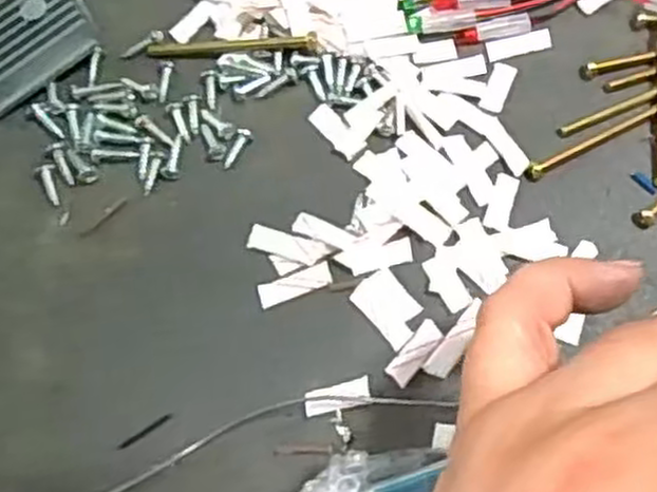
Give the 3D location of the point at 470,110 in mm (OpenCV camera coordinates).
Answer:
(46, -44, 252)

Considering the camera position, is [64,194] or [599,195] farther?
[64,194]

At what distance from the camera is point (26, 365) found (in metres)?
0.252

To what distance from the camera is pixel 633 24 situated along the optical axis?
252 millimetres

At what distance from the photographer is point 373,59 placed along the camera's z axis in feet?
0.856

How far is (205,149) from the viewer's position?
264 mm

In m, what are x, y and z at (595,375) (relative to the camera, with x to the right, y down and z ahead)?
(0.051, 0.025, 0.149)

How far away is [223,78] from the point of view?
0.267 meters

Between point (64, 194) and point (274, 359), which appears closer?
point (274, 359)

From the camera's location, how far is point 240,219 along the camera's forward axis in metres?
0.254

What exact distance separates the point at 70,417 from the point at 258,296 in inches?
2.31

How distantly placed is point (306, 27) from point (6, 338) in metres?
0.126

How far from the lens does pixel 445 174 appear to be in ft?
0.808

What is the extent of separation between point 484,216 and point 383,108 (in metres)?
0.049

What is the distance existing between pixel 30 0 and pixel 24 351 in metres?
0.108

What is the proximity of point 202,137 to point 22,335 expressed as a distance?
0.075 m

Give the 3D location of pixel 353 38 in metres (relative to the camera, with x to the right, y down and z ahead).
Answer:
(0.008, -0.069, 0.261)

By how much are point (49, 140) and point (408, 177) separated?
0.114 metres

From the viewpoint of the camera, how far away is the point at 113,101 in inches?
10.68

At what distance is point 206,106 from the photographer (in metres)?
0.268
